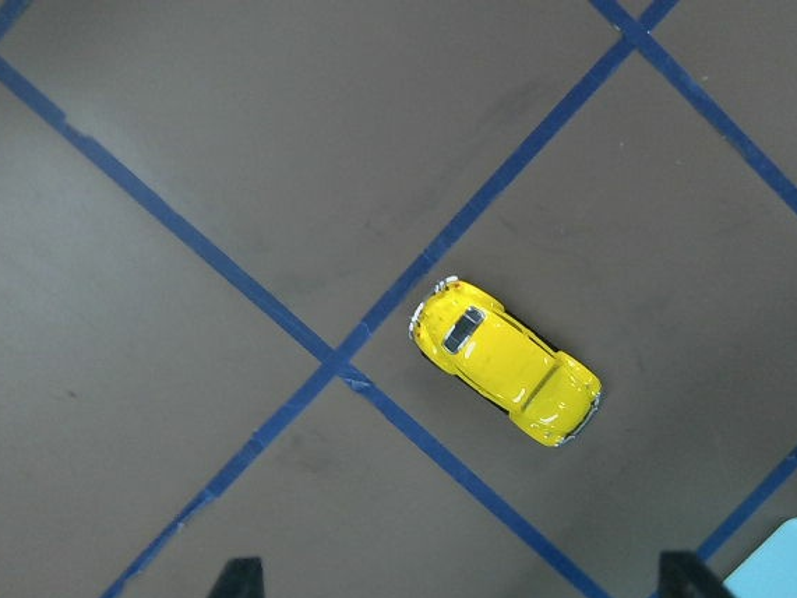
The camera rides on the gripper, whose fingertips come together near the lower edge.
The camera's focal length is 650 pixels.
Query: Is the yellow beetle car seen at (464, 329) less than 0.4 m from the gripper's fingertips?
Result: Yep.
